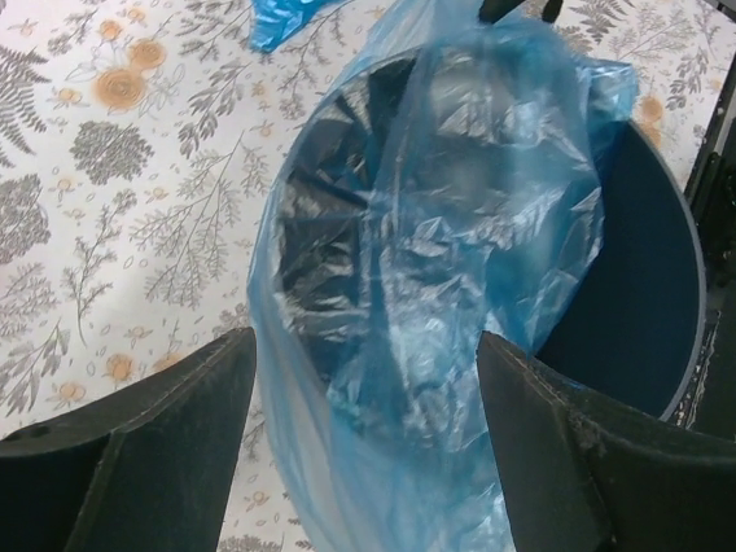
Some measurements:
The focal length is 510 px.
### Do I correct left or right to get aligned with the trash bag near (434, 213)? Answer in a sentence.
In the photo, the trash bag near (434, 213) is found to the right of the gripper.

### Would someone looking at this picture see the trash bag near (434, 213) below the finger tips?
No.

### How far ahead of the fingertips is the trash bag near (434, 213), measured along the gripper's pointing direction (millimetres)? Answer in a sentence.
The forward distance from the fingertips along the gripper's axis to the trash bag near (434, 213) is 50 mm.

